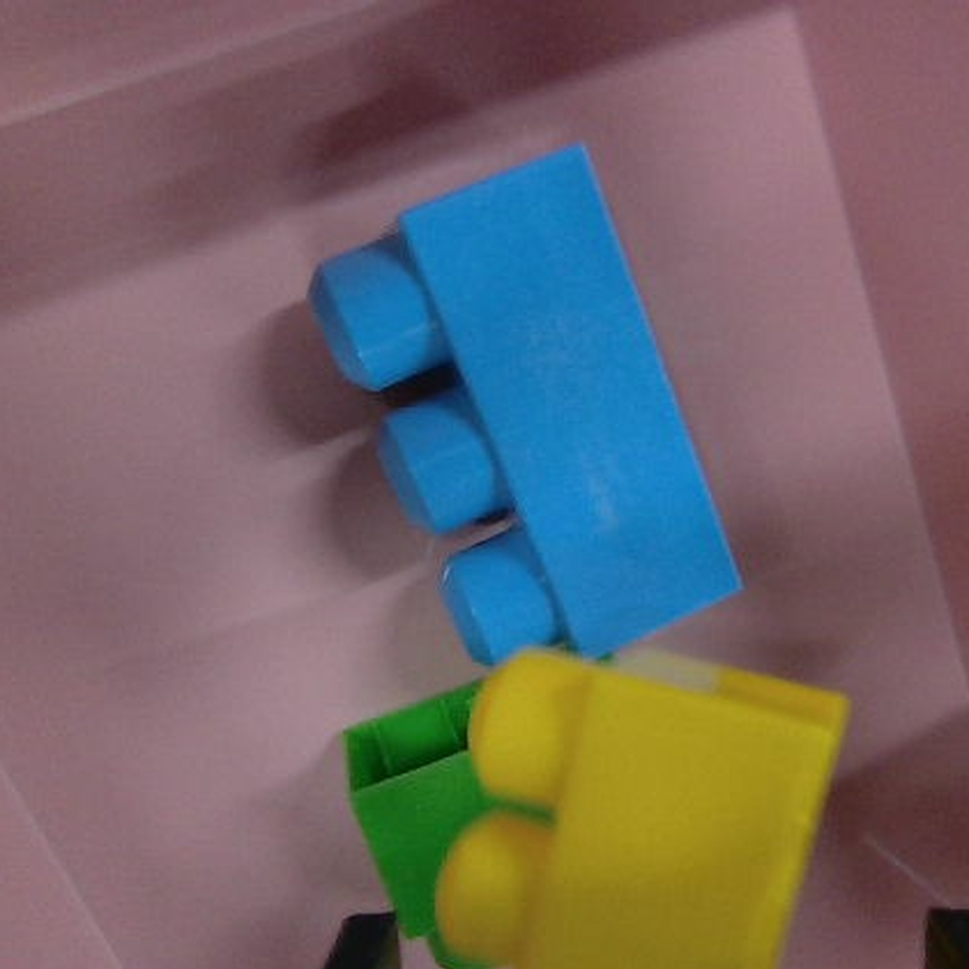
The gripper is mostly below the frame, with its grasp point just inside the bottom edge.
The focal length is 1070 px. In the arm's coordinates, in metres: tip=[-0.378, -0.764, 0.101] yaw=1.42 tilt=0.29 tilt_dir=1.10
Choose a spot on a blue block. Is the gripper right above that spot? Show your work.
Blue block: at (502, 281)
Spot straight below the gripper: (671, 939)
Error right in the picture ≈ -0.009 m
Error up in the picture ≈ 0.099 m
Picture right, in the arm's axes = (cos(yaw), sin(yaw)) = (cos(1.42), sin(1.42)) = (0.150, 0.989)
Picture up, in the arm's axes = (-sin(yaw), cos(yaw)) = (-0.989, 0.150)
Move = error right × picture right + error up × picture up = -0.009 × (0.150, 0.989) + 0.099 × (-0.989, 0.150) = (-0.099, 0.006) m
New position = tip + move = (-0.378, -0.764) + (-0.099, 0.006) = (-0.477, -0.758) m
Distance to move = √((-0.099)² + 0.006²) = 0.099 m
Lined up (within 0.02 m)? 0.099 ≥ 0.02, so no
